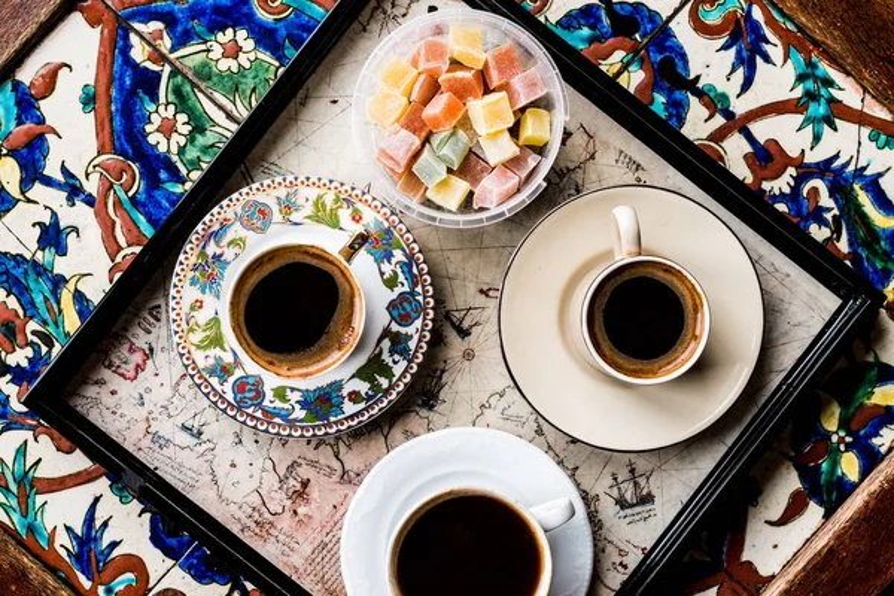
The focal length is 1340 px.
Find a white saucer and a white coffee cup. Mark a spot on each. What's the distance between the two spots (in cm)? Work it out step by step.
White saucer: at (574, 270), depth: about 60.5 cm
White coffee cup: at (683, 279), depth: about 58.7 cm
Gap across the image: about 4.6 cm
Depth gap = 60.5 - 58.7 = 1.8 cm
Total distance = sqrt(gap across the image^2 + depth gap^2) = sqrt(4.6^2 + 1.8^2) = 4.9 cm
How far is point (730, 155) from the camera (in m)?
0.639
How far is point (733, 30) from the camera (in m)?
0.640
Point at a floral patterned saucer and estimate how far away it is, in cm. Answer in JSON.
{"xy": [373, 271], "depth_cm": 60.2}
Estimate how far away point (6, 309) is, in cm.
64.3
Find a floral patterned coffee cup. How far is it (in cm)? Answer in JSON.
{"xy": [295, 306], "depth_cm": 58.8}
